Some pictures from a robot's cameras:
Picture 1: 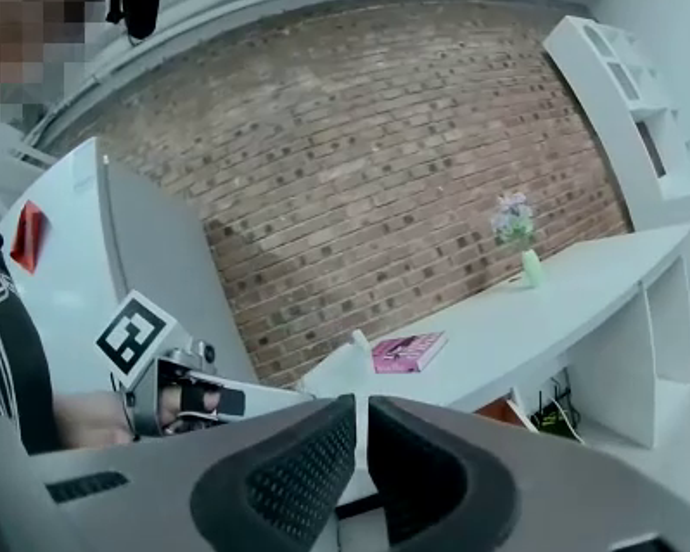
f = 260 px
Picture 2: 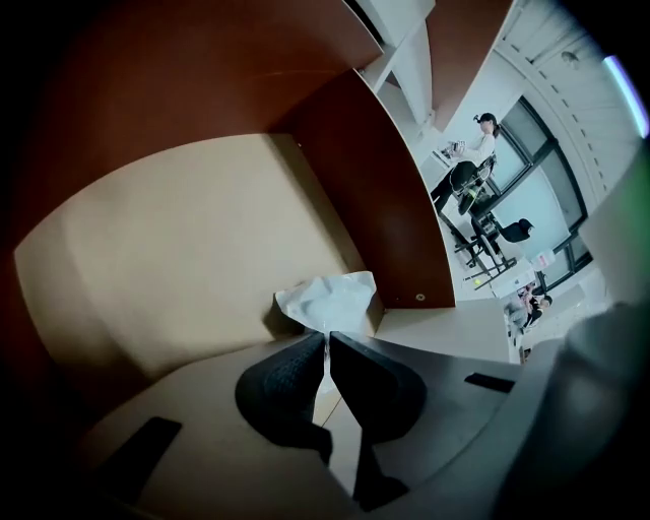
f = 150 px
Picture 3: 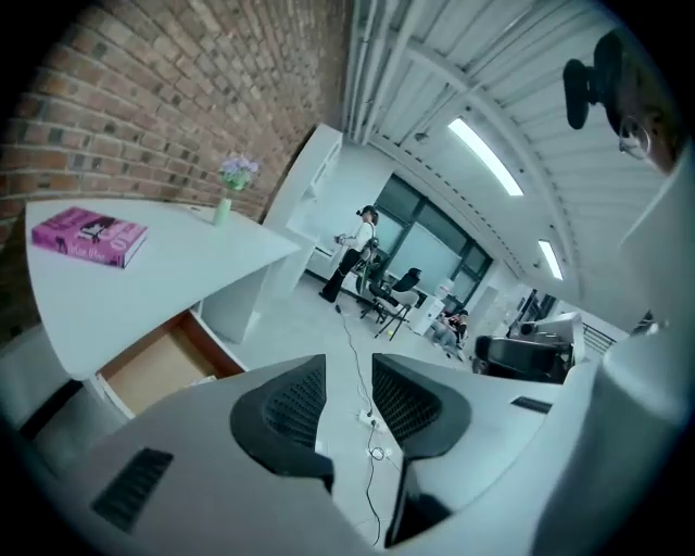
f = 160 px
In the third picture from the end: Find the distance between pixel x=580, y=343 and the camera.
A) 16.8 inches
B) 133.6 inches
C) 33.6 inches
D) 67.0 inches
C
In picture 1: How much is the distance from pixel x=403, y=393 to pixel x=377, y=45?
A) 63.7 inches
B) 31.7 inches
A
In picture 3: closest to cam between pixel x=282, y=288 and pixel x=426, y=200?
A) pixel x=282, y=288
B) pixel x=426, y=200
A
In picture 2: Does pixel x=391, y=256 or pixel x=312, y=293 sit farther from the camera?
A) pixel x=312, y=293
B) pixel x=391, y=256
B
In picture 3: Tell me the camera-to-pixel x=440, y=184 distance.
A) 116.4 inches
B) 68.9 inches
A
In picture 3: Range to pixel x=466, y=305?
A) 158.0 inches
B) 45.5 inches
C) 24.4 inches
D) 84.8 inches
A
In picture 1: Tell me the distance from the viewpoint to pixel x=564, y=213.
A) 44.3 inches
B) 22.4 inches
A
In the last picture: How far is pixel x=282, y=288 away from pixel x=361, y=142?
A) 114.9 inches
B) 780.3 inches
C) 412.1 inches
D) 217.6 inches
A
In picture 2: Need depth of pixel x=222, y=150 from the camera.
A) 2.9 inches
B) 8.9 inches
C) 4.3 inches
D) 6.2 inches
C
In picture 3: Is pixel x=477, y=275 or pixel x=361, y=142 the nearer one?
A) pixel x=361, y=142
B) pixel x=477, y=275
A
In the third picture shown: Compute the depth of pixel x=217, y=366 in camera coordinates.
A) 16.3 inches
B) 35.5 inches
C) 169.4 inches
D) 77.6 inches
A
